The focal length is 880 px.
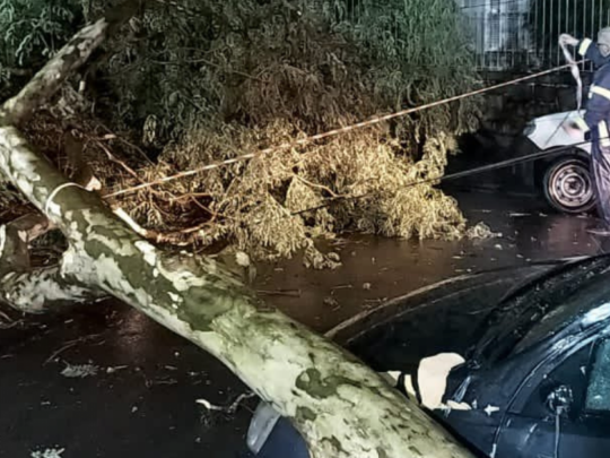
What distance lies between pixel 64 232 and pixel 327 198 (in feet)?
12.4

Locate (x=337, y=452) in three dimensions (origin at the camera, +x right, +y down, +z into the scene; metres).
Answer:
(0.09, 0.60, 2.36)

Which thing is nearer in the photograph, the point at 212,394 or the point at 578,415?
the point at 578,415

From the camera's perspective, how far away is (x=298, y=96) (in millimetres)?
6999

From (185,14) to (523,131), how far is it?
13.2ft

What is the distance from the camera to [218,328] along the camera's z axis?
2917mm

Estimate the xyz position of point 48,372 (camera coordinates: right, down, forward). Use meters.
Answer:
(-1.37, 0.77, 4.77)

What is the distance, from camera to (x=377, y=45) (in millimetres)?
7500

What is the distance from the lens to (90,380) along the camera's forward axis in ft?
15.2

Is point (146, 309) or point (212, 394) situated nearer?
point (146, 309)

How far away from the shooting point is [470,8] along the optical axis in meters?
8.55

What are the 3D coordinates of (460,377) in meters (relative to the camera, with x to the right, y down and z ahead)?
(0.42, 0.40, 2.35)

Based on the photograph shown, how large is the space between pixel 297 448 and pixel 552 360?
2.66 feet

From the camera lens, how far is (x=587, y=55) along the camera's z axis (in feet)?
27.0

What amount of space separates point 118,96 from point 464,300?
4.79m

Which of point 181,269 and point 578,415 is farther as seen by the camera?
point 181,269

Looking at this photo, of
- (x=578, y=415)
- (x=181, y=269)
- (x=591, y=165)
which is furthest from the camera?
(x=591, y=165)

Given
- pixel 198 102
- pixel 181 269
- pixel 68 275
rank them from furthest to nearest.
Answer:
pixel 198 102 > pixel 68 275 > pixel 181 269

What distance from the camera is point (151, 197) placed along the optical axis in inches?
270

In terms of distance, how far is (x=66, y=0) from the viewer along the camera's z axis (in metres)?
5.92

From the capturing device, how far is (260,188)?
6844 mm

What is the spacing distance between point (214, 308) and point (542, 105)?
690 centimetres

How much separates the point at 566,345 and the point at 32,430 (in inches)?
107
